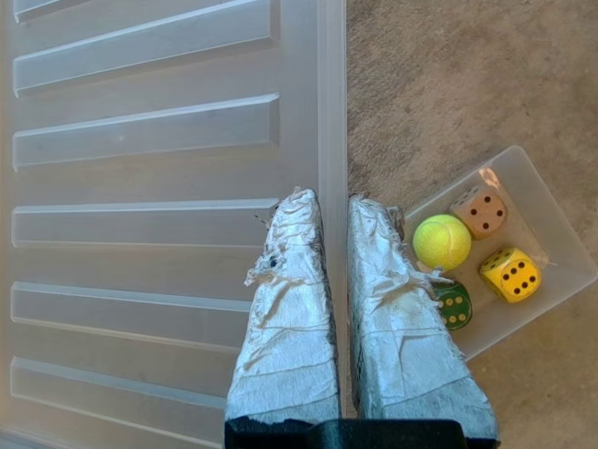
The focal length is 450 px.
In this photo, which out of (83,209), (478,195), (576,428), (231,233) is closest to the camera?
(231,233)

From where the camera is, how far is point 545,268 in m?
0.528

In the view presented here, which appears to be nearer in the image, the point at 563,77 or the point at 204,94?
the point at 204,94

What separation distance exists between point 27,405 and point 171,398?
0.258ft

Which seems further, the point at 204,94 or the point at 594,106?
the point at 594,106

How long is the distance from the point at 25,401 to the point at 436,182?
48.1 cm

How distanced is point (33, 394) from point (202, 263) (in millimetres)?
106

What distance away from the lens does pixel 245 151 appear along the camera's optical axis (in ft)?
0.494

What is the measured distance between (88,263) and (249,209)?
0.075 metres

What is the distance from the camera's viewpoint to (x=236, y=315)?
0.501 ft

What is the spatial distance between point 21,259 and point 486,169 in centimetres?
49.8

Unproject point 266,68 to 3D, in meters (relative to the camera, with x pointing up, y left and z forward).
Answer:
(0.051, 0.011, 0.147)

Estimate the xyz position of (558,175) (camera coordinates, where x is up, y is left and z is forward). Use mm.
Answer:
(60, -316, 545)

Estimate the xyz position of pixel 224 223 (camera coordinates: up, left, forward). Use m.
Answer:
(0.000, 0.026, 0.154)

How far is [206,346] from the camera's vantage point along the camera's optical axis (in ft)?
0.513

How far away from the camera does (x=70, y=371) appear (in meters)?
0.181

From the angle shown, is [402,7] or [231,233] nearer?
[231,233]

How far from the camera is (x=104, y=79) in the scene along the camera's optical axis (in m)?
0.172

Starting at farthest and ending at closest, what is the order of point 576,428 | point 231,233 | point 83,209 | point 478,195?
point 576,428 > point 478,195 > point 83,209 > point 231,233

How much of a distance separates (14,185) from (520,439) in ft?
2.067

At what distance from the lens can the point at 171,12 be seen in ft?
0.526

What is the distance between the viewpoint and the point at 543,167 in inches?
21.49

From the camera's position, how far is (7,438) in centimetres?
19.6
